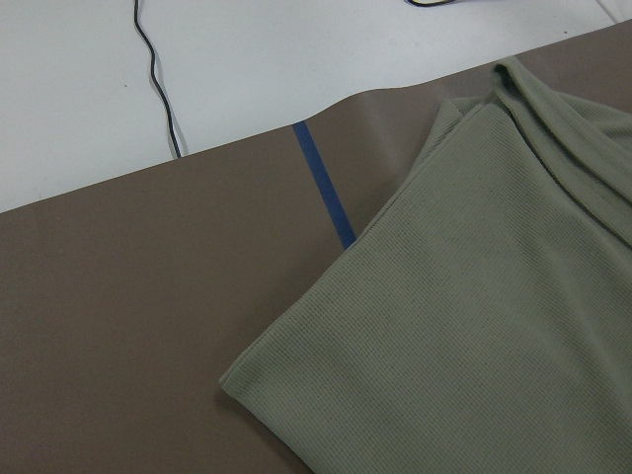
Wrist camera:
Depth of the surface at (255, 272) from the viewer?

0.298 metres.

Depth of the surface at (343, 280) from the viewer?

0.293 metres.

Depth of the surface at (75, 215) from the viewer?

0.315 metres.

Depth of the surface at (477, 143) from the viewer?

0.333 metres.

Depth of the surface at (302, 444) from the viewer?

0.257 metres.

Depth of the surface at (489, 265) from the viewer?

0.296 metres.

